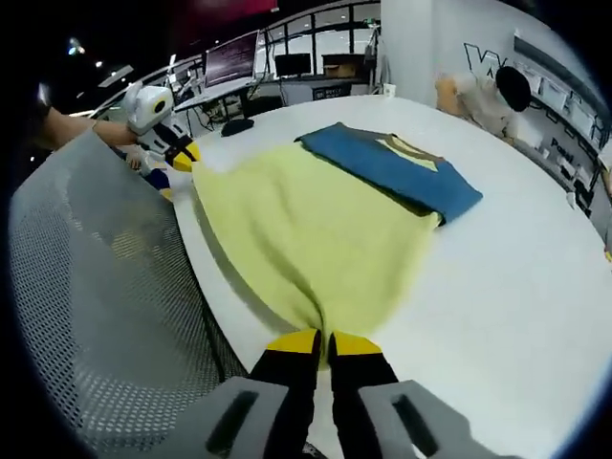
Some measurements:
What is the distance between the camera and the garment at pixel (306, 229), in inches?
Its depth is about 8.4 inches.
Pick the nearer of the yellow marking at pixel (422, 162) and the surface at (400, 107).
That's the yellow marking at pixel (422, 162).
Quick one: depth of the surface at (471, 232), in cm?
Its depth is about 20.6 centimetres.
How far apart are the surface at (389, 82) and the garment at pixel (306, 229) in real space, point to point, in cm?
Straight line: 271.5 centimetres.
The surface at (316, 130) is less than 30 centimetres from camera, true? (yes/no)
no
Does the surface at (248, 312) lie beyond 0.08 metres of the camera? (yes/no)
yes
